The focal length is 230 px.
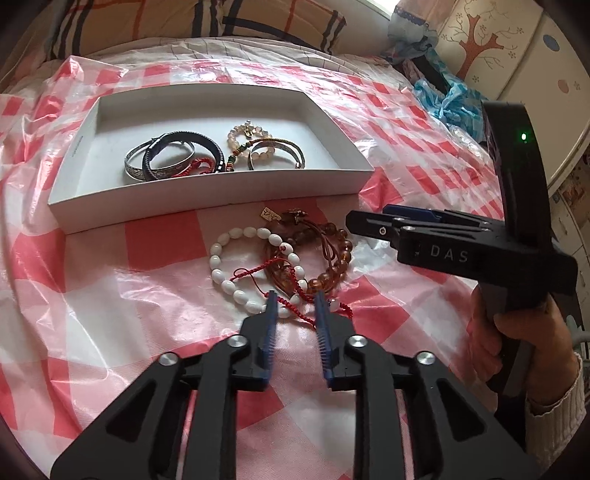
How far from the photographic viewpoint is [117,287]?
109 mm

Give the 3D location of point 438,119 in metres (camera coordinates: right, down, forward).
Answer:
(0.652, -0.538, 0.755)

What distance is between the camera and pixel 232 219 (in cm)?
17.0

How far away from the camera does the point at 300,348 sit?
0.126 meters

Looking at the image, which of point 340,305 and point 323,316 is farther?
point 340,305

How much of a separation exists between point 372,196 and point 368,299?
0.414 feet

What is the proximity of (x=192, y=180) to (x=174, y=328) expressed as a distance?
9.4cm

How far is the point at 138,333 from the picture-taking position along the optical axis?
0.100 metres

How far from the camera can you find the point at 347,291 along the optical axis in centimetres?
16.8

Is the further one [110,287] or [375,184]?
[375,184]

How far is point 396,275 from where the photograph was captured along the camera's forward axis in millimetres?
193

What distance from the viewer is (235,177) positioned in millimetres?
152

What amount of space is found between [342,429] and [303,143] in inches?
11.19

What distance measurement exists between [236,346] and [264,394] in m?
0.056

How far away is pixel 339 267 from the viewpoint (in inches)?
7.02

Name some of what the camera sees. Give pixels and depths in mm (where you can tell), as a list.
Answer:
- red knotted cord bracelet (291, 301)
- shallow white cardboard box (207, 192): 152 mm

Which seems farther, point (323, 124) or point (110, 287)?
point (323, 124)

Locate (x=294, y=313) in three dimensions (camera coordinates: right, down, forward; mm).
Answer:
(1, 47, 140)
